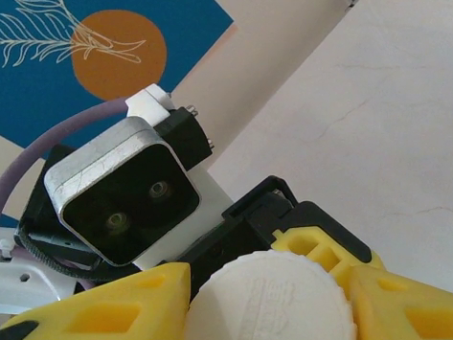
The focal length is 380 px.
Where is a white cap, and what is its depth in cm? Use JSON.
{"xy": [271, 315], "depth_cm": 8.0}
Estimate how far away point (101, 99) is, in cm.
65.3
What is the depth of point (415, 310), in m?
0.070
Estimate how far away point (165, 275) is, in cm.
8.2
